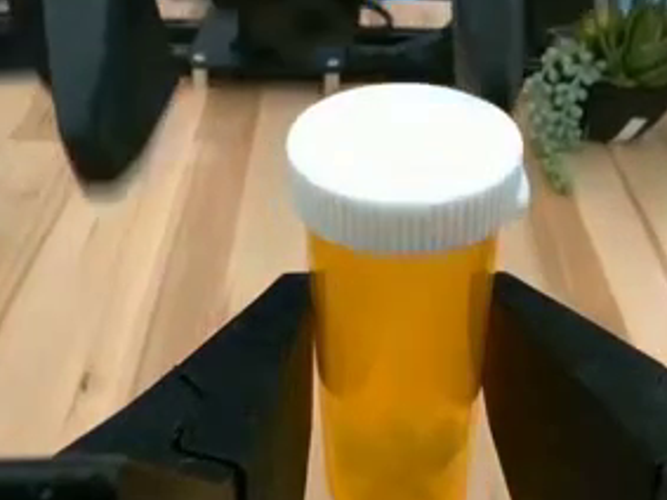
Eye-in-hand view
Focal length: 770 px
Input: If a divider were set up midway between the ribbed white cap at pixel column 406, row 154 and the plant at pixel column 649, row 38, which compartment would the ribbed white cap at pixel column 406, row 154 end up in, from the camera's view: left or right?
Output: Left
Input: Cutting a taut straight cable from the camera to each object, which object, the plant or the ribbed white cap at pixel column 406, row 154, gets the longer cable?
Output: The plant
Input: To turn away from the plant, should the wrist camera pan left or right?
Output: Left
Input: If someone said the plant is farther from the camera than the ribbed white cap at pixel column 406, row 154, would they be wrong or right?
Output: Right
